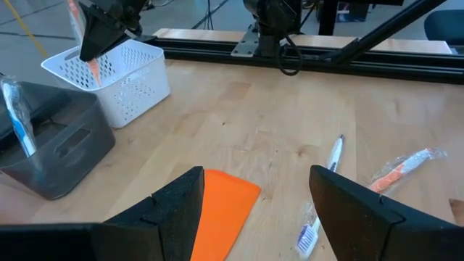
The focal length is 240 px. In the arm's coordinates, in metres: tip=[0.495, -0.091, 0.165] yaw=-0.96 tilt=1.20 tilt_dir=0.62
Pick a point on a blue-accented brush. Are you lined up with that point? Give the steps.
Blue-accented brush: pixel (21, 125)
Where the gripper would land, going straight down: below the picture
Gap right in the picture: about -0.330 m
Gap up in the picture: about 0.195 m
Picture right, in the arm's axes = (cos(yaw), sin(yaw)) = (cos(-0.96), sin(-0.96)) = (0.574, -0.819)
Picture up, in the arm's axes = (-sin(yaw), cos(yaw)) = (0.819, 0.574)
Move = gap right * picture right + gap up * picture up = -0.330 * (0.574, -0.819) + 0.195 * (0.819, 0.574) = (-0.030, 0.382) m
New position = tip + move = (0.495, -0.091) + (-0.030, 0.382) = (0.465, 0.291) m
Distance to move = sqrt((-0.030)^2 + 0.382^2) = 0.383 m
Lined up (within 0.02 m)? 0.383 >= 0.02, so no
